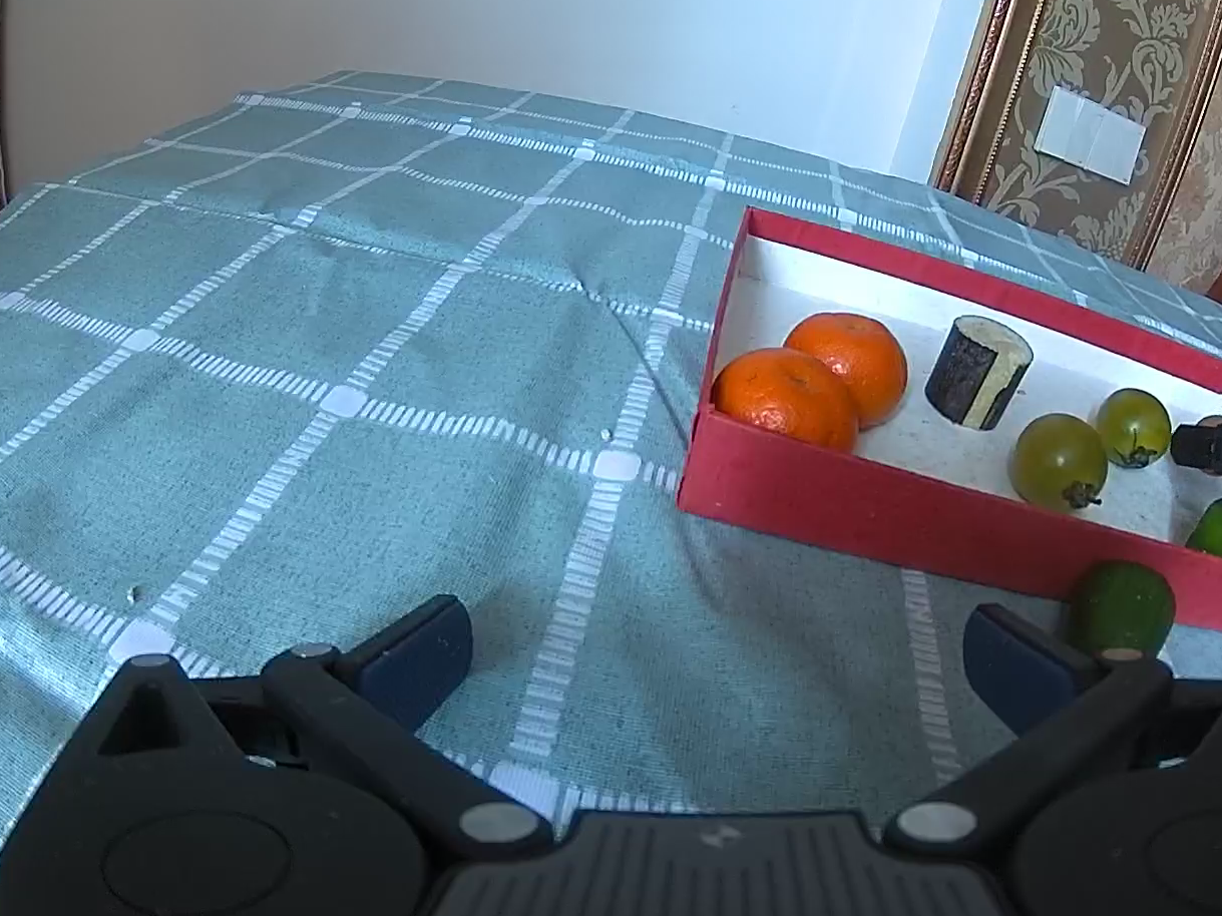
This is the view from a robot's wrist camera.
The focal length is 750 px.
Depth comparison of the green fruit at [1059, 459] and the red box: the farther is the green fruit.
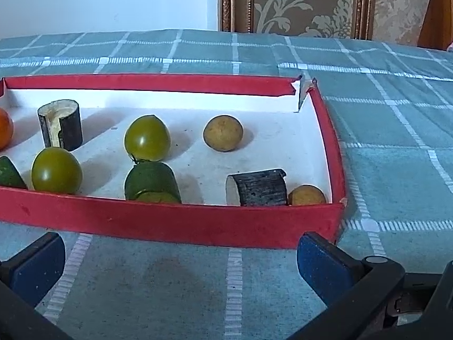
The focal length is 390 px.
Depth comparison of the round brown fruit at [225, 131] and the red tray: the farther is the round brown fruit.
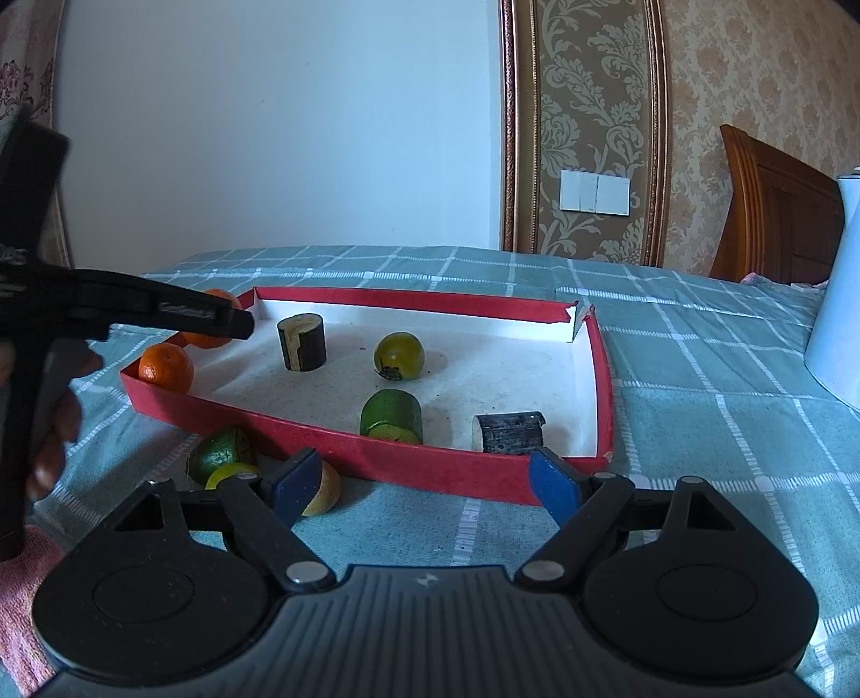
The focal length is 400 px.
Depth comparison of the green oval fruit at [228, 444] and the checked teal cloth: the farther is the checked teal cloth.
